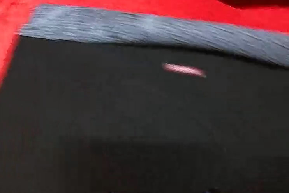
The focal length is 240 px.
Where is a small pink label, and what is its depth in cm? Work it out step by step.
Position in the image: (184, 70)
Edges: (162, 66), (205, 73)
Span in the image = sqrt((205 - 162)^2 + (73 - 66)^2) = 44 px
Actual span ≈ 3.6 cm
Distance from the camera = focal length * actual span / span in the image = 240 * 3.6 / 44 = 19.6 cm
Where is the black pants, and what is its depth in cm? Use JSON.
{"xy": [190, 140], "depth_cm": 17.1}
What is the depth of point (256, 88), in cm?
18.6
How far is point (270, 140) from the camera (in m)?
0.173
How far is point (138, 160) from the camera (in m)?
0.165
